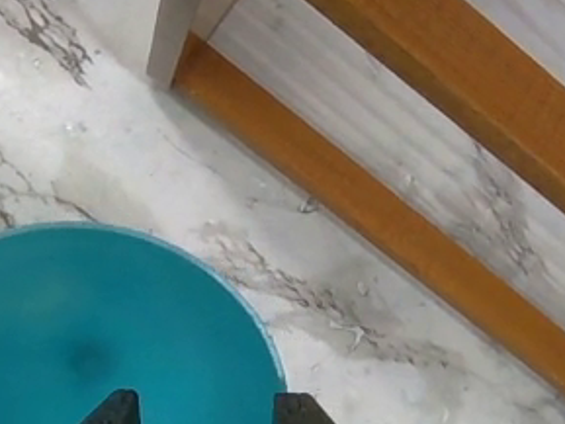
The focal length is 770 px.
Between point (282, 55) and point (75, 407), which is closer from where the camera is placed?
point (75, 407)

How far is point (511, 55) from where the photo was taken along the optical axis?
0.170 meters

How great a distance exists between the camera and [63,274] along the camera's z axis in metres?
0.156

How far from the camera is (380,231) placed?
305mm

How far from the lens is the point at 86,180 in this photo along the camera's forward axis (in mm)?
304

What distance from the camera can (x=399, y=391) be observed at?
0.328 metres

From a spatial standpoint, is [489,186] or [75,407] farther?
[489,186]

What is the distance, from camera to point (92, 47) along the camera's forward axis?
0.308 metres

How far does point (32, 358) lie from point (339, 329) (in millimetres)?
175

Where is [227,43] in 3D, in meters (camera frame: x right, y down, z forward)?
(-0.022, -0.067, 0.320)

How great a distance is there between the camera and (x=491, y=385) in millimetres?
338

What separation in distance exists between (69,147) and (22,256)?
0.535 feet

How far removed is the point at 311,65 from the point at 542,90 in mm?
165

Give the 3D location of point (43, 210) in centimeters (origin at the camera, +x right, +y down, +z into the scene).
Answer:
(-9.4, -0.1, 30.0)

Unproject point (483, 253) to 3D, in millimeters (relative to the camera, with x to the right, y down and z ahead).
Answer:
(87, 18, 339)

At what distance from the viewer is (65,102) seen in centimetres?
30.5

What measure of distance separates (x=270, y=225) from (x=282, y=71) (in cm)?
6.3

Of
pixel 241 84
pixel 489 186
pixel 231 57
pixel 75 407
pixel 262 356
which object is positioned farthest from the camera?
pixel 489 186

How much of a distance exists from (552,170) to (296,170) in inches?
5.51

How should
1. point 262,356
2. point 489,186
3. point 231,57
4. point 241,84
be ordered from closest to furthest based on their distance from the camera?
point 262,356 < point 241,84 < point 231,57 < point 489,186

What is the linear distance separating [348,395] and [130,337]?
0.170m

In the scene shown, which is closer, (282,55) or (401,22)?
(401,22)

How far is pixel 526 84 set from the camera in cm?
17.0
